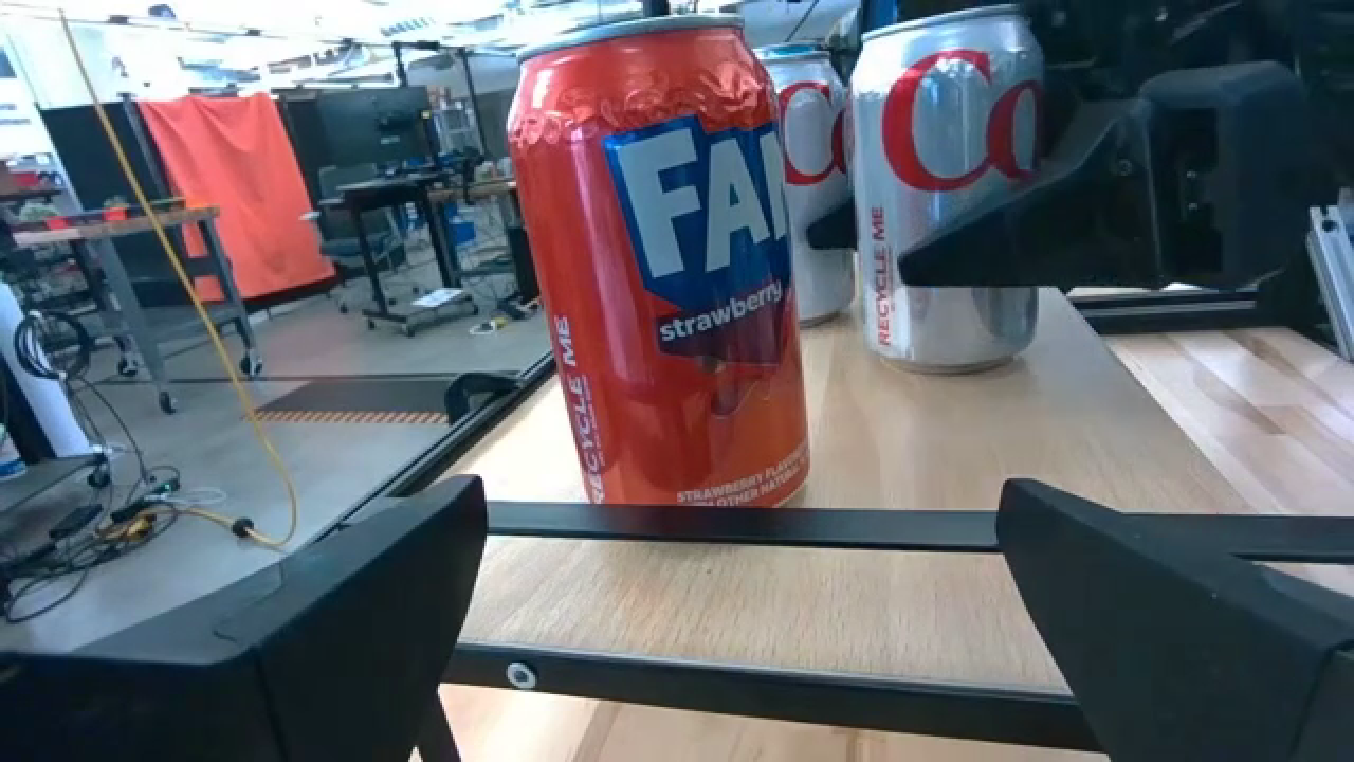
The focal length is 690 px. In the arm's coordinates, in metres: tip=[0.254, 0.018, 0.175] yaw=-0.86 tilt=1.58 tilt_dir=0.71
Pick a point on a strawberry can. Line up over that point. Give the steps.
Strawberry can: pixel (667, 267)
Where the gripper would land: (767, 713)
Error right in the picture ≈ -0.012 m
Error up in the picture ≈ 0.079 m
Picture right, in the arm's axes = (cos(yaw), sin(yaw)) = (cos(-0.86), sin(-0.86)) = (0.652, -0.758)
Picture up, in the arm's axes = (-sin(yaw), cos(yaw)) = (0.758, 0.652)
Move = error right × picture right + error up × picture up = -0.012 × (0.652, -0.758) + 0.079 × (0.758, 0.652) = (0.052, 0.061) m
Goal = tip + move = (0.254, 0.018) + (0.052, 0.061) = (0.306, 0.079) m
Length of the move = √(0.052² + 0.061²) = 0.080 m
Lined up already (within 0.02 m)? 0.080 ≥ 0.02, so no
